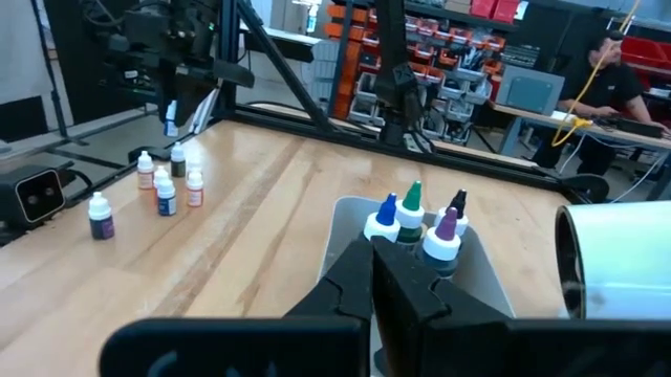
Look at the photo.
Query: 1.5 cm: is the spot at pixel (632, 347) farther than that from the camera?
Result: yes
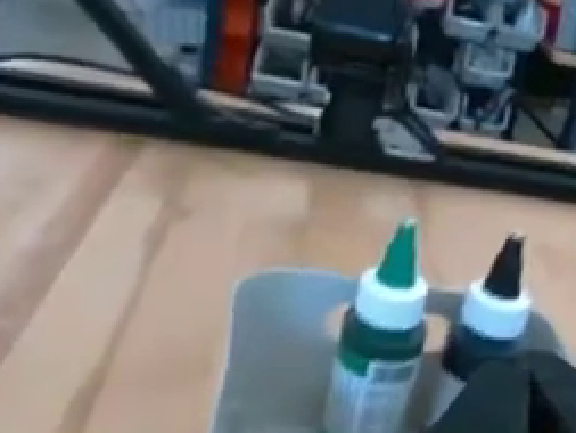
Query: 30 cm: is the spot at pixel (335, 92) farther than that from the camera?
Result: yes
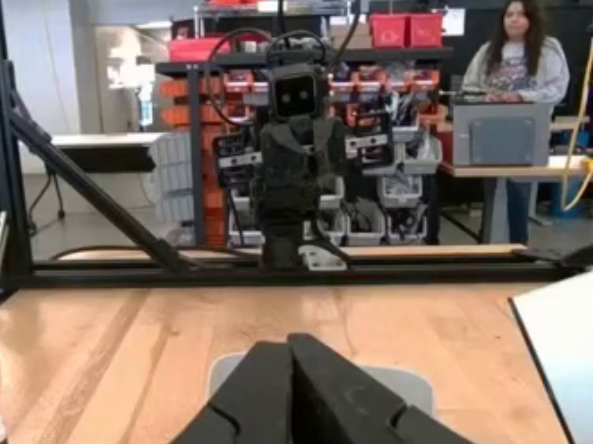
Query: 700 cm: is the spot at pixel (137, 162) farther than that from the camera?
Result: no
